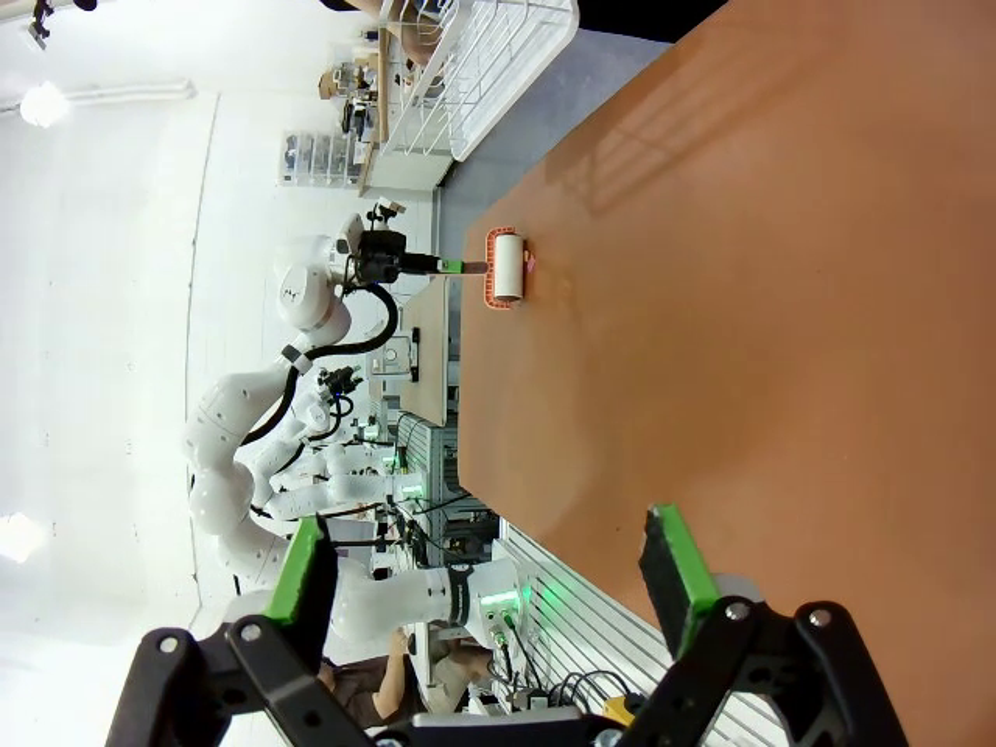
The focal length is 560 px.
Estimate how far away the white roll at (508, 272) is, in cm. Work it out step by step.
Physical span ≈ 11.2 cm
Edges: (508, 234), (508, 301)
Span in pixels = 301 − 234 = 67 px
Depth = focal length × physical span / span in pixels = 560 × 11.2 / 67 = 93.6 cm
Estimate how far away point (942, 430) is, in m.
0.257
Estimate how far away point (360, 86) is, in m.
2.988
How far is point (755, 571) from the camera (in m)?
0.412
